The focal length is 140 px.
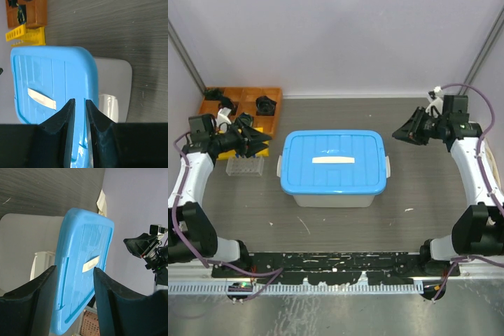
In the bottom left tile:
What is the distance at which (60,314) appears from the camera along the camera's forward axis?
0.748 feet

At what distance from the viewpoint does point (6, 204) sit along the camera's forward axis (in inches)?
11.37

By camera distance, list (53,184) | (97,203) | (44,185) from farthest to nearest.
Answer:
(97,203) > (53,184) > (44,185)

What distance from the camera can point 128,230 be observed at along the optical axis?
90.8 centimetres

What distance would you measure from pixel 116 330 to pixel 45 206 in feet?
1.33

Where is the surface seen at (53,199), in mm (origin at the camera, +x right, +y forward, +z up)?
(-100, 435, 168)

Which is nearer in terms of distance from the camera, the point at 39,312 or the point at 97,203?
the point at 39,312

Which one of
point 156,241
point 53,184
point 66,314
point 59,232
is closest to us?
point 59,232

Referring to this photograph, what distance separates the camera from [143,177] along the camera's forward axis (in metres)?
0.83

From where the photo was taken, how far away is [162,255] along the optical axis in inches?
21.85

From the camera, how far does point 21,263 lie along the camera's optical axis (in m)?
0.26

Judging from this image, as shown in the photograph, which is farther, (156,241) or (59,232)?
(156,241)

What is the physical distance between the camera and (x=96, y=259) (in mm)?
379

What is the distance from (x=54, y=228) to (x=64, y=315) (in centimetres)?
15.9

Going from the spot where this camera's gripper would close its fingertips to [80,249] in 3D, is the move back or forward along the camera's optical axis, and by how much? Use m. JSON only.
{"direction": "forward", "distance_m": 0.105}

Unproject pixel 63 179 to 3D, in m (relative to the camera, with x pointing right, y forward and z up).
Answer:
(-0.069, 0.466, 0.248)

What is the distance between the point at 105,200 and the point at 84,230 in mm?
743

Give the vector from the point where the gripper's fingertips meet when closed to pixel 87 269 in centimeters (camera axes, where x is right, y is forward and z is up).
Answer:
(2.0, 18.0, -2.3)

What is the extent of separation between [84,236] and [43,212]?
0.705 feet

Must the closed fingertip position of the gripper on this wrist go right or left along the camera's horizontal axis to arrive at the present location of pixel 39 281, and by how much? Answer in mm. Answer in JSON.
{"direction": "left", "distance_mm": 20}

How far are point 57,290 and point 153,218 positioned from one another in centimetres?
82.4

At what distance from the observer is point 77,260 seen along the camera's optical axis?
25.2cm

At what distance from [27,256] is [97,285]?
17.5 centimetres

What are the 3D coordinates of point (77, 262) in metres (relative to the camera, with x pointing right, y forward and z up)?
(-0.012, 0.257, -0.021)

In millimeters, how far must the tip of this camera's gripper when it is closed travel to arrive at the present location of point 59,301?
101

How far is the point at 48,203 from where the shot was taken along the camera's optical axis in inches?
16.43

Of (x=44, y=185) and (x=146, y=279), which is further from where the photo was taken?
(x=146, y=279)
